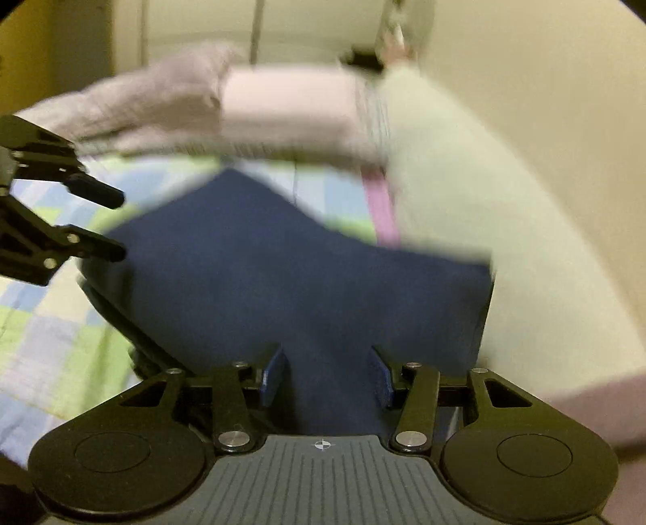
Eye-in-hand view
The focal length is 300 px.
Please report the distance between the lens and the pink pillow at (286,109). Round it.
around 70 centimetres
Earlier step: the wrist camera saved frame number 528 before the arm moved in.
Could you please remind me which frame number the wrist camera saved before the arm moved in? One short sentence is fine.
The wrist camera saved frame number 528.
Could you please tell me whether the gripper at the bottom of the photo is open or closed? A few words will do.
It is open.
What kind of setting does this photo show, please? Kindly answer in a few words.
A bed in a room.
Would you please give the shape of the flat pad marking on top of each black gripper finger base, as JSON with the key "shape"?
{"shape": "circle"}
